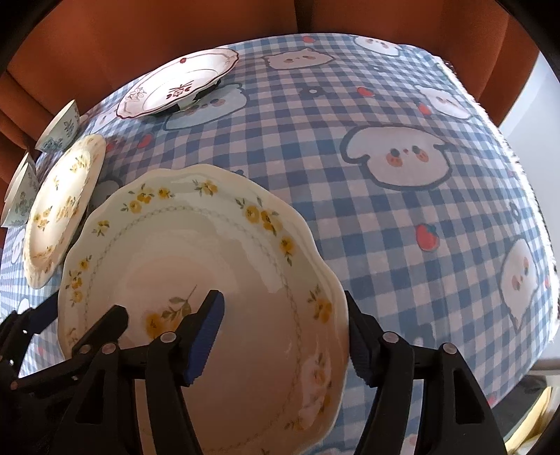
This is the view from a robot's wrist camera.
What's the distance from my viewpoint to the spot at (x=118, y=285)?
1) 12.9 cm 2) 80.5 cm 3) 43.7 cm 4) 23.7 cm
1)
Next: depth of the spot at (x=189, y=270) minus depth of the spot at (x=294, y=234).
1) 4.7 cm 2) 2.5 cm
2)
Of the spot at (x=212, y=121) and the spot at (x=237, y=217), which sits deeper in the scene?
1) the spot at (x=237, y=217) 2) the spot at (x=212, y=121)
2)
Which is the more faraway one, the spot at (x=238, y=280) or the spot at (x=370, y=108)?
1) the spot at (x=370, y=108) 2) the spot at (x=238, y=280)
1)
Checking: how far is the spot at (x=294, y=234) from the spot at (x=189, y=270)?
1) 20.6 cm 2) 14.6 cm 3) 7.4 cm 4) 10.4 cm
3)
